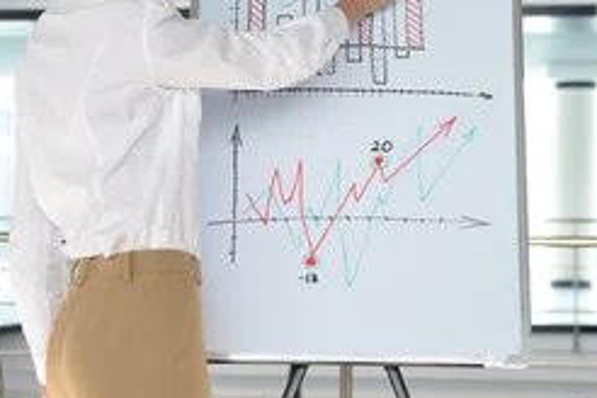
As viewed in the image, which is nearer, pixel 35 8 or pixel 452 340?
pixel 452 340

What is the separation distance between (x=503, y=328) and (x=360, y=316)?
192mm

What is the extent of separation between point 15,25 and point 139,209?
502 centimetres

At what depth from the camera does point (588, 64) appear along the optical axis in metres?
7.75

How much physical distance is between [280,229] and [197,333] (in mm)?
257

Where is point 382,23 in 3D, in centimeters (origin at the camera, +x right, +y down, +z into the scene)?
(11, -24, 177)

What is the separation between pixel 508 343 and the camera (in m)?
1.71

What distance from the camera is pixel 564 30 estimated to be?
247 inches

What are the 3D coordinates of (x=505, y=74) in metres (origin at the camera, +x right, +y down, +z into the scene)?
(0.28, -0.17, 1.77)

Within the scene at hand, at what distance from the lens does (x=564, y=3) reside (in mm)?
5340

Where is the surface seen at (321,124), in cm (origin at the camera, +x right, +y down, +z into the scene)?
(3, -10, 174)

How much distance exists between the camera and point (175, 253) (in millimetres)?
1531

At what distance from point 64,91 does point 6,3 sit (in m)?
4.19

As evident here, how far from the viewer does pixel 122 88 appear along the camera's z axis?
1.51m

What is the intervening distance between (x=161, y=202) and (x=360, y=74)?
0.38 meters

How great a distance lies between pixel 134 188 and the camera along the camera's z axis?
1518mm

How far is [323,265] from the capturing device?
172 centimetres

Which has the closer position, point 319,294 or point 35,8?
point 319,294

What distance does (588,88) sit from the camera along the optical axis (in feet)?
27.2

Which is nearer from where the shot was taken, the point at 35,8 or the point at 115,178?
the point at 115,178

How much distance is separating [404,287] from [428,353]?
0.31 feet
